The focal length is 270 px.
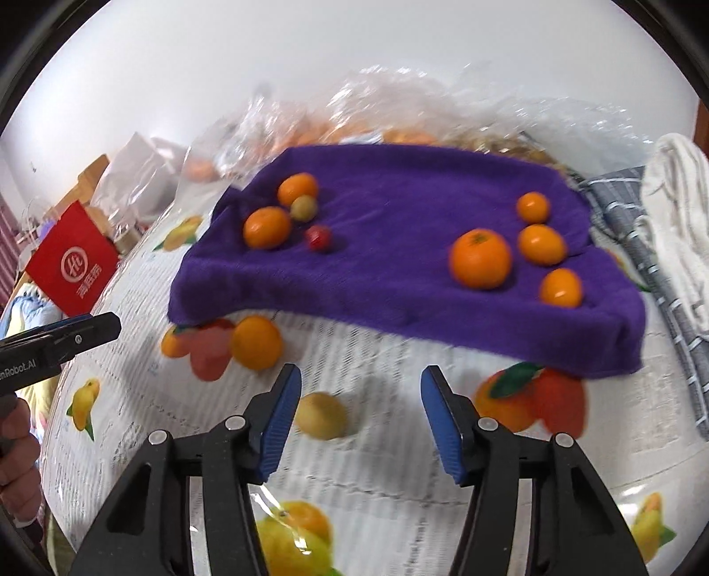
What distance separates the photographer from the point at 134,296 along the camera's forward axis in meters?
0.233

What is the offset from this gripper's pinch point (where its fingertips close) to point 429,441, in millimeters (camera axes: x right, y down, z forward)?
(36, 39, 1)

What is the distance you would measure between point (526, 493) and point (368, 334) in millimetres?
141

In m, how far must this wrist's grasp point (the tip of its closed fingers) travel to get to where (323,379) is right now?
0.041

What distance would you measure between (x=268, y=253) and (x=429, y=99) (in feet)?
0.918

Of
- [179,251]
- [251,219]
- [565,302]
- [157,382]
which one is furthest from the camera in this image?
[179,251]

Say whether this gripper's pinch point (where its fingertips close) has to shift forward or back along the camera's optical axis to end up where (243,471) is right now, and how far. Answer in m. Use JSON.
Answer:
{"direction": "back", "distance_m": 0.068}

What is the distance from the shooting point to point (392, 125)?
299mm

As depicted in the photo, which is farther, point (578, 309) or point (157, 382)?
point (157, 382)

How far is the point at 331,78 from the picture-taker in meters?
0.313

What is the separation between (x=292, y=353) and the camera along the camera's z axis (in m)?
0.173

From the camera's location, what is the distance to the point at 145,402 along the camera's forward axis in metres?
0.157

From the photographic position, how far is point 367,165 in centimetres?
28.5

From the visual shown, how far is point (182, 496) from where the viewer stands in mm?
52

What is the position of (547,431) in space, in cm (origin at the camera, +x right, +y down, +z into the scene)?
(11.0, 7.7, 11.9)

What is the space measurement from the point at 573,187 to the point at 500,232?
0.174 meters

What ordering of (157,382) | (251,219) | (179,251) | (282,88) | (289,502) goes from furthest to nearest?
(282,88) > (179,251) > (251,219) > (157,382) > (289,502)

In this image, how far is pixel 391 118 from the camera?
0.970ft

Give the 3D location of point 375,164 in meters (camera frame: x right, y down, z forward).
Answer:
(0.017, -0.155, 0.282)

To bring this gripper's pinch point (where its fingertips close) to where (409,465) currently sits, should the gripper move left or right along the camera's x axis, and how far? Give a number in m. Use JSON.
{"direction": "right", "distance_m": 0.025}

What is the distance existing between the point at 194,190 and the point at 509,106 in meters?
0.469

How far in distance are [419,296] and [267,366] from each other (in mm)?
99

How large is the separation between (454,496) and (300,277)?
154mm

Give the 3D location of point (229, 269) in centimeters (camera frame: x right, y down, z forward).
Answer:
(-9.2, -2.2, 17.5)

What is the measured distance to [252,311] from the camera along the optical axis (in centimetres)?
19.7

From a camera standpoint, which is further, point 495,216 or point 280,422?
point 495,216

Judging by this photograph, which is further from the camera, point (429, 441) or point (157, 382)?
point (157, 382)
